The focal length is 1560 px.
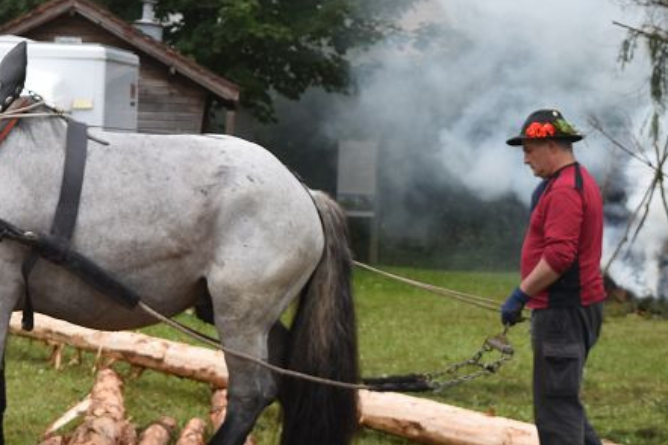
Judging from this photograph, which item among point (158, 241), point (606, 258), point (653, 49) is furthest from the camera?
point (606, 258)

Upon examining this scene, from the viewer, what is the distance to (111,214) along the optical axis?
22.6 ft

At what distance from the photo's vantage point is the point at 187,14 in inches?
1053

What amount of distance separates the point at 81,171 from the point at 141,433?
223cm

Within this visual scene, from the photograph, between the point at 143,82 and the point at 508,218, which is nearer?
the point at 143,82

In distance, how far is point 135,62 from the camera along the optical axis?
63.6 ft

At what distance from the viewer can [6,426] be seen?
29.6 feet

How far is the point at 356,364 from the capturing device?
736 centimetres

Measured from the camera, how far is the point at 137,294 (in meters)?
6.96

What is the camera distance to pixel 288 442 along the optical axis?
7271 mm

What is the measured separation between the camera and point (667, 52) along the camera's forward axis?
1758 cm

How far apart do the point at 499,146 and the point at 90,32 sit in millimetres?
9227

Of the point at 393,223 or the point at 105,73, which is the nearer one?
the point at 105,73

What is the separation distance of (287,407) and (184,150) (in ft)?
4.22

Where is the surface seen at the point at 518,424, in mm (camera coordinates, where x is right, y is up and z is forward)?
(1026, -1126, 8833)

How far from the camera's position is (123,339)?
11.3 metres

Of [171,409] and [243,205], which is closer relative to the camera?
[243,205]

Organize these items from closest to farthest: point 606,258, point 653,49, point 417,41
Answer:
point 653,49 < point 606,258 < point 417,41

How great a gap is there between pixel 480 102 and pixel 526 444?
20.3 metres

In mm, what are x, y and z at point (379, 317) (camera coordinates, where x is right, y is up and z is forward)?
(499, -1050, 17448)

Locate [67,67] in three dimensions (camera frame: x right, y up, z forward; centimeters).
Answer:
(-303, 176, 1747)

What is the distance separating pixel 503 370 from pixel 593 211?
5912 mm

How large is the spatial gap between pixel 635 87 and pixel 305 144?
8.25 m
